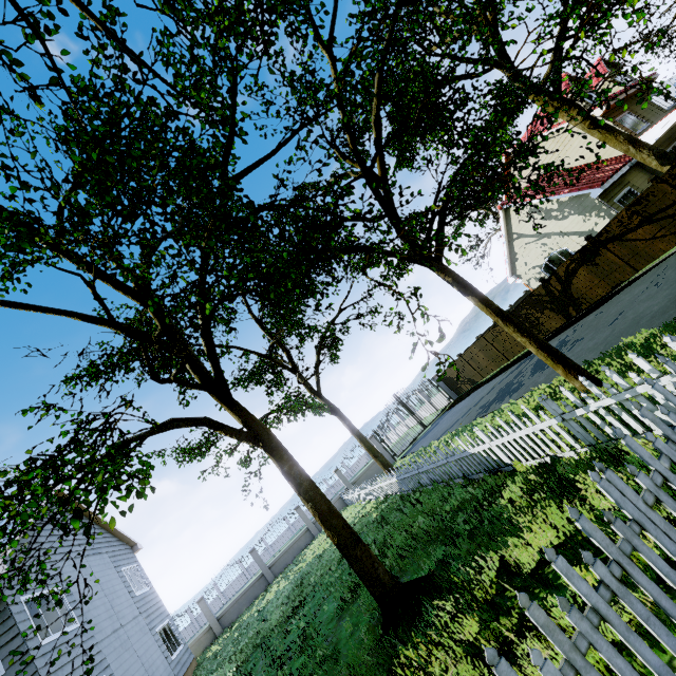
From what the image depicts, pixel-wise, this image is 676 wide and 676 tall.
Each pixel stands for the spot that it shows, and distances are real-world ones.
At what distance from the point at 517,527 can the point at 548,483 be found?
110 cm

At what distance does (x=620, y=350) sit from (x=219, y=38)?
9.37m

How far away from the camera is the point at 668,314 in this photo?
7734mm

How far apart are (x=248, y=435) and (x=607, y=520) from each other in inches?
217

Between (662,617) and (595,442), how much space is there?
287 centimetres

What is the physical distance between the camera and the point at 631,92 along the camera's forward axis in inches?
750

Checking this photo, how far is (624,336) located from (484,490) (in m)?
5.68

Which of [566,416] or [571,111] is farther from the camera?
[571,111]

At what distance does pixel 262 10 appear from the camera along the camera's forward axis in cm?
399

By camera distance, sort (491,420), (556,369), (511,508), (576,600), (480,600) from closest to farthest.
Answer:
(576,600) < (480,600) < (511,508) < (556,369) < (491,420)

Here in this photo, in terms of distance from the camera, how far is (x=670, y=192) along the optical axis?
11.5 meters

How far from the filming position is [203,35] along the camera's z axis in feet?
20.1

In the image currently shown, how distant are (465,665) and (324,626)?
5141 millimetres

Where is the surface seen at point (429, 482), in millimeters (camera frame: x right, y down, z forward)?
(2754, 4346, 10188)

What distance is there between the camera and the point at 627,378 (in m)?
6.21

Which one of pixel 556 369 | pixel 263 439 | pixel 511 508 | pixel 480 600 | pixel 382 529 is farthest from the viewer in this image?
pixel 382 529

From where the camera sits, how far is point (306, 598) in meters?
10.6

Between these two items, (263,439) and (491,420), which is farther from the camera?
(491,420)

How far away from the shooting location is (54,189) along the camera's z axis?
4348 mm

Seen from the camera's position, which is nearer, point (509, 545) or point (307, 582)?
point (509, 545)

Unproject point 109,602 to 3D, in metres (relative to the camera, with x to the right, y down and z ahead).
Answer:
(-8.68, 10.05, 12.84)

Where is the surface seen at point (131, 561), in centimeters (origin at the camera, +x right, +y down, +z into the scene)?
(-1021, 1105, 1672)

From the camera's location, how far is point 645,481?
2.66 metres
